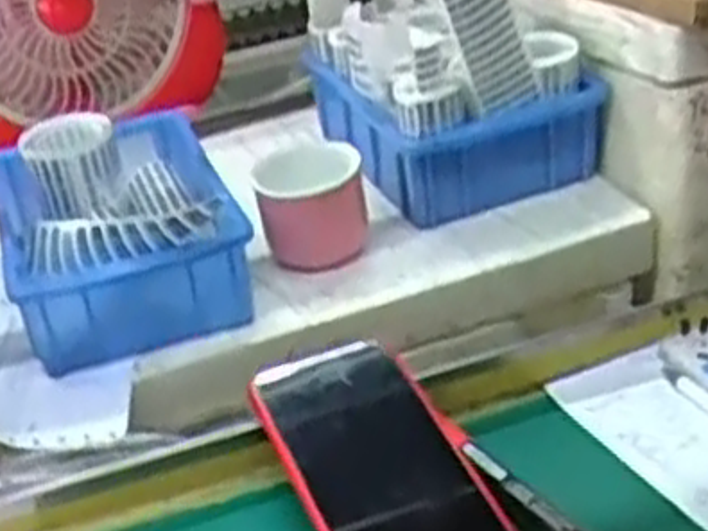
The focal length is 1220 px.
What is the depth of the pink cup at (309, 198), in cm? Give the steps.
Edges: (309, 139), (309, 271)
True size ≈ 7.5 cm
Apparent size = 271 − 139 = 132 px
Distance = focal length × true size / apparent size = 1220 × 7.5 / 132 = 69.3 cm
